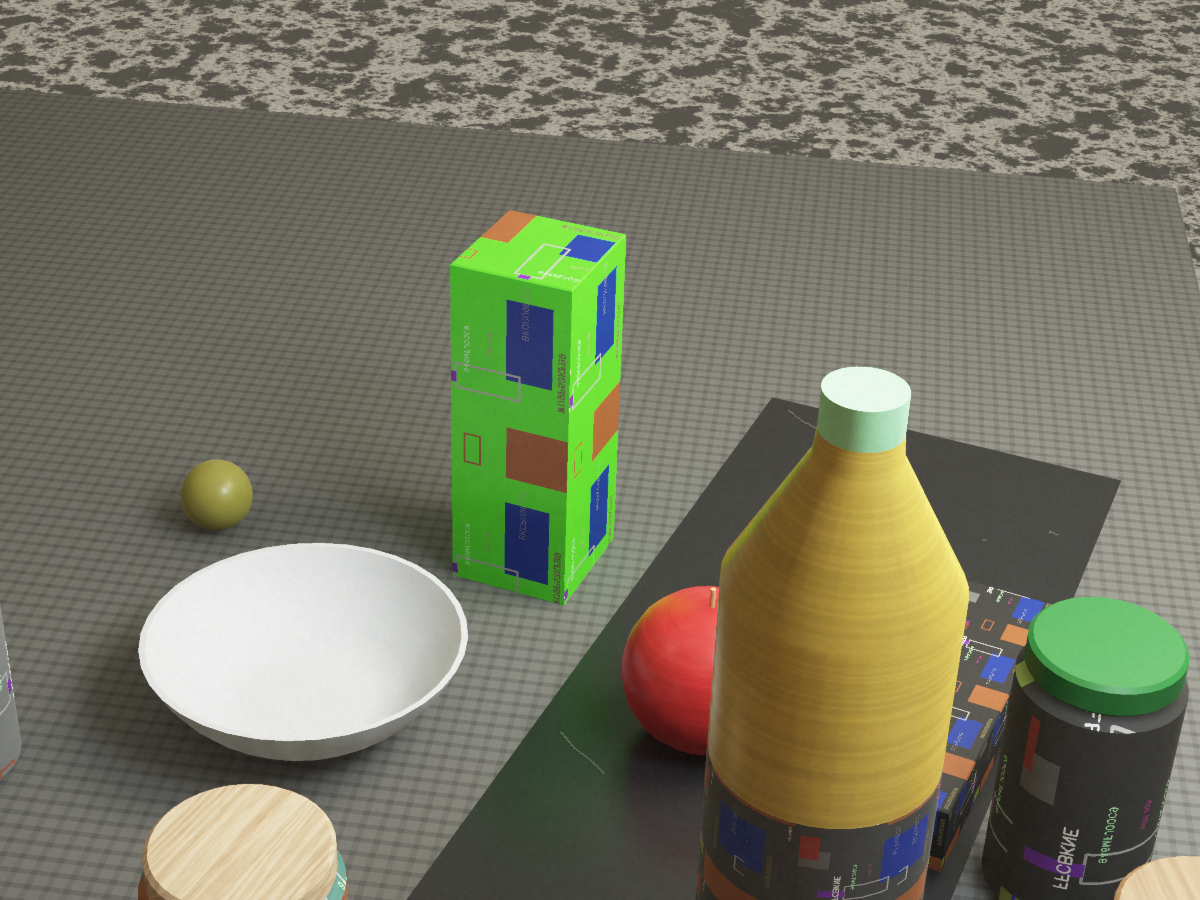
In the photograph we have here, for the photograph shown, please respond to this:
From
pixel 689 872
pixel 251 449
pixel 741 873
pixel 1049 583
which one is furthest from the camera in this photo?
pixel 251 449

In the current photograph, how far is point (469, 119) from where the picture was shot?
132.21 inches

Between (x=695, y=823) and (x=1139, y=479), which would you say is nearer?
(x=695, y=823)

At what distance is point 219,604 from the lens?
1.052m

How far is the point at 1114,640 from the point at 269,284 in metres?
0.729

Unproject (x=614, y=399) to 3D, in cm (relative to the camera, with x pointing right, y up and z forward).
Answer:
(0.8, 2.7, 110.5)

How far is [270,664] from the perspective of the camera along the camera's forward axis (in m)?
1.049

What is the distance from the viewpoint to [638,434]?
1.259m

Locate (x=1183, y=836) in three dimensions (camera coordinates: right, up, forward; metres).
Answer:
(0.274, -0.181, 0.967)

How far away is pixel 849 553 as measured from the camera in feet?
2.268

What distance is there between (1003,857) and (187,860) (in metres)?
0.358

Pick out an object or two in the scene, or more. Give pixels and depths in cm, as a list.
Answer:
- box (535, 403): 104.7 cm
- bowl (303, 649): 106.0 cm

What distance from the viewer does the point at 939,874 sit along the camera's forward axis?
36.95 inches

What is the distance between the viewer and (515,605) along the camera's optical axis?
1.106m

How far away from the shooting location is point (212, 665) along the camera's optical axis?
1035 millimetres

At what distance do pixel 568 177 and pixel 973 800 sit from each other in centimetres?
73.6

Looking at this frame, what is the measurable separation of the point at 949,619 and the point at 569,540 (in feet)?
1.330
